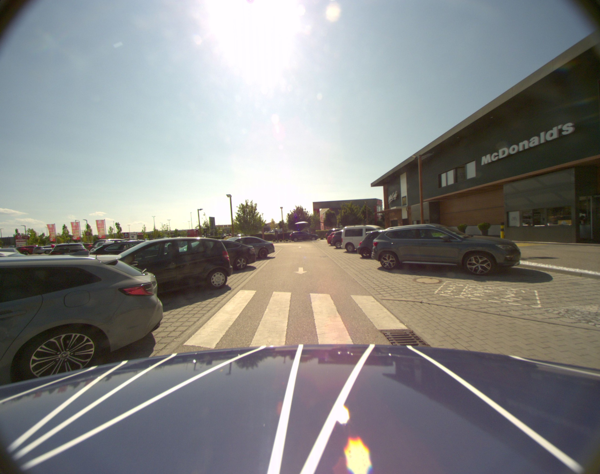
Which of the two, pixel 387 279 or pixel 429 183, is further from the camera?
pixel 429 183

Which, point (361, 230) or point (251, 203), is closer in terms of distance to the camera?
point (361, 230)

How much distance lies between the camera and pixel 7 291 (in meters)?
2.21

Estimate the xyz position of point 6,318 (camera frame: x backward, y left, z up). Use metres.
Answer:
(-2.13, 2.98, -0.80)

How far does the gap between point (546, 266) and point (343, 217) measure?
109 feet

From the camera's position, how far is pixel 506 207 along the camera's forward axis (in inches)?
546

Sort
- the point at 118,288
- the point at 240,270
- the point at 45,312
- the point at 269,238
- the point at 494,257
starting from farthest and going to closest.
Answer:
the point at 269,238 → the point at 240,270 → the point at 494,257 → the point at 118,288 → the point at 45,312

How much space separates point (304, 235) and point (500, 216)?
22.9 meters

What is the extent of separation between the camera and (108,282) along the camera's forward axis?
112 inches

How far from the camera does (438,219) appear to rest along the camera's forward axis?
72.6 ft

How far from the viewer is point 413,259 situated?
7212 millimetres

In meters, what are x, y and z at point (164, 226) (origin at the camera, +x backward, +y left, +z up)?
(-42.74, 27.79, 2.72)

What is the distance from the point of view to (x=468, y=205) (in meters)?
18.4

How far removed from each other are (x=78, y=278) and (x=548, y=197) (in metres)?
18.8

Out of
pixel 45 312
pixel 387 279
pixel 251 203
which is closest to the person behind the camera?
pixel 45 312

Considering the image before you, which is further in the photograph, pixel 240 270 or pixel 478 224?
pixel 478 224

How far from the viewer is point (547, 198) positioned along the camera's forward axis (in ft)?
38.0

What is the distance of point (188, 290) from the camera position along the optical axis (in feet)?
18.7

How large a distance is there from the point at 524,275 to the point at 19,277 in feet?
35.4

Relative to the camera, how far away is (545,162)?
12.6 m

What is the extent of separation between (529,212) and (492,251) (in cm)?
1091

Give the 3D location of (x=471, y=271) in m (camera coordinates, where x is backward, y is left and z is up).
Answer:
(-6.24, -5.04, -0.96)

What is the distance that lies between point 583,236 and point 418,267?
12.5 m
